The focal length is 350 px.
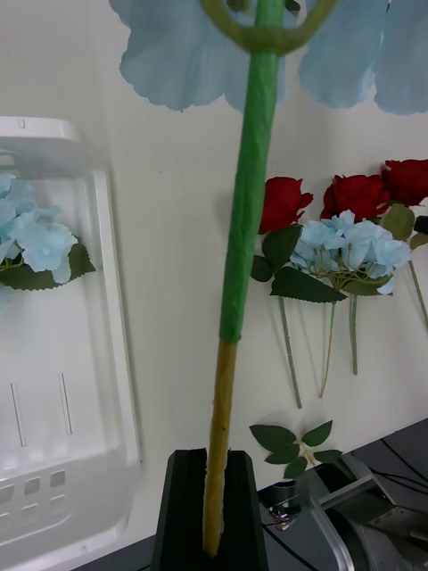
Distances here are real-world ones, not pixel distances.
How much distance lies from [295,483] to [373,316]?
569mm

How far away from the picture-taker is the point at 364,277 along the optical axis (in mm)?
453

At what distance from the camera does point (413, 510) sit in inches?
27.96

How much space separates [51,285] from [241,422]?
316mm

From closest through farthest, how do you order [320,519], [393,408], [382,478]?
1. [393,408]
2. [320,519]
3. [382,478]

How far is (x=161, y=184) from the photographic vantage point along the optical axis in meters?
0.417

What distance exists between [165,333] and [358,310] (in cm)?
31.4

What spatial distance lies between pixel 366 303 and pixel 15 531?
530 mm

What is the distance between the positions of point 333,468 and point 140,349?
702mm

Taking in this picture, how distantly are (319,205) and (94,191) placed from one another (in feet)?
1.027

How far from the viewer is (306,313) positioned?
1.701 ft

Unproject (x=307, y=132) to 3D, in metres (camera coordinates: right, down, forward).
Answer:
(0.132, -0.214, 0.485)

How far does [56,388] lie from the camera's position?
387 millimetres

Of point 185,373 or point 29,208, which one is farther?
point 185,373

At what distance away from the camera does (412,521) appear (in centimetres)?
70.5

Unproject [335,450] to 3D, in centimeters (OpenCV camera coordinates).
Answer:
(19.1, 25.5, 53.7)

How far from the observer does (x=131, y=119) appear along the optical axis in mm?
396

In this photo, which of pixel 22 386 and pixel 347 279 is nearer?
pixel 22 386

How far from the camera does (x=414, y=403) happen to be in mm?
634

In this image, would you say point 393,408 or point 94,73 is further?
point 393,408

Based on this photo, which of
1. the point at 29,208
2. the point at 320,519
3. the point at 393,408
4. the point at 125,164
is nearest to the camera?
the point at 29,208

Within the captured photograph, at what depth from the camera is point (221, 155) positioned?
0.442m

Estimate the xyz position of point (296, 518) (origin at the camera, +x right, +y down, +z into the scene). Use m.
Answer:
(0.209, 0.579, 0.859)
